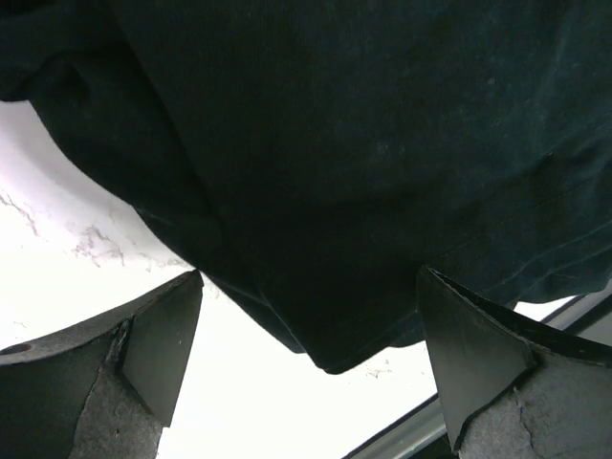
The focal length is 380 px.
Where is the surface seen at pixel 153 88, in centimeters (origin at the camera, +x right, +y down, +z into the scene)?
(-4.3, -3.9, 10.1)

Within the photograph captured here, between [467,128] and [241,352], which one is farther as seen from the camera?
[241,352]

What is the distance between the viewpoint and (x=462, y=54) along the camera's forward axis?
12.1cm

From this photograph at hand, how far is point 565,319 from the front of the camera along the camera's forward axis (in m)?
0.271

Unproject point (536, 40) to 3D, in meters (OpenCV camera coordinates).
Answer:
(0.076, -0.065, 0.125)

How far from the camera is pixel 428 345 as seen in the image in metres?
0.134

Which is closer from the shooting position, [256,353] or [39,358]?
[39,358]

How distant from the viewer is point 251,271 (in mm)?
140

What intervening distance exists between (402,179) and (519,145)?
4.9 centimetres

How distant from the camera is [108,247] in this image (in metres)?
0.157

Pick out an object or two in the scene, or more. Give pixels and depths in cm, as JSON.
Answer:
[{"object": "black t-shirt", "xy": [336, 143], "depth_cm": 12.5}]

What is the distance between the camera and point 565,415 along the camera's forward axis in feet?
0.204

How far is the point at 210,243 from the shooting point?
0.137m

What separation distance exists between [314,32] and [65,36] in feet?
0.198

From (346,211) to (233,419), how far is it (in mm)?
160

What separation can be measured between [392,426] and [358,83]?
0.256 m

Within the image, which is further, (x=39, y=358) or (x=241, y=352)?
(x=241, y=352)

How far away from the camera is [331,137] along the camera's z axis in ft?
0.406
